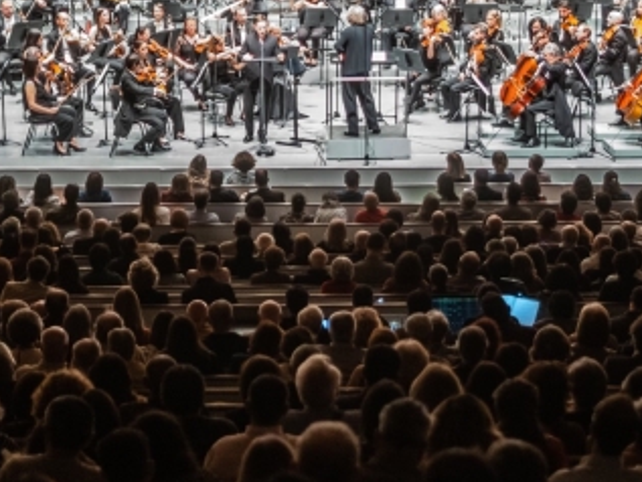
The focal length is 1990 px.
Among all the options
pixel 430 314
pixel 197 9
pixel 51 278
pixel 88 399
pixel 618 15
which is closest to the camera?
pixel 88 399

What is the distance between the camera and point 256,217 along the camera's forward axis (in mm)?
15188

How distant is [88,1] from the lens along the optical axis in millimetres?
27029

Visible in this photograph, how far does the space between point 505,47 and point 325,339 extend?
37.4 feet

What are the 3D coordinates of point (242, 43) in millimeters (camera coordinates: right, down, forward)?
(-859, -2148, 21688)

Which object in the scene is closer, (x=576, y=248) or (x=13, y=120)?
(x=576, y=248)

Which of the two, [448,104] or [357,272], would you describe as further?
[448,104]

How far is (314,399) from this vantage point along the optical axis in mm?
8249

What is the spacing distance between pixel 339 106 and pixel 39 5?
375 centimetres

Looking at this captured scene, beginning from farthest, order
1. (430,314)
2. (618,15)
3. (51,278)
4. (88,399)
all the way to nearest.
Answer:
(618,15)
(51,278)
(430,314)
(88,399)

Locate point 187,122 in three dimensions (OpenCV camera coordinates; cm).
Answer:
(-153, -135, 2281)

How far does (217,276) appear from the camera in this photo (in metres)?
12.4

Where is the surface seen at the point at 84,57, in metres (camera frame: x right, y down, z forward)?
(-2.52, -1.95, 21.23)

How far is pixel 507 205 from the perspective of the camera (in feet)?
52.1

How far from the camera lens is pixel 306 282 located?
1329 centimetres

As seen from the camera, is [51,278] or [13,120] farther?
[13,120]

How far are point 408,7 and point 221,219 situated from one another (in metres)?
6.80

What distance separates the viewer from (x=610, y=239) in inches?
522

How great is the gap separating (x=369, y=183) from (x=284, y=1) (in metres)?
5.08

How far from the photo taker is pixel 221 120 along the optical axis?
22761 millimetres

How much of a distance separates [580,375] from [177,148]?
1310 cm

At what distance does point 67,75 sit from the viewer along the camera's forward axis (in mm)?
21063

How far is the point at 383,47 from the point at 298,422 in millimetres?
16009
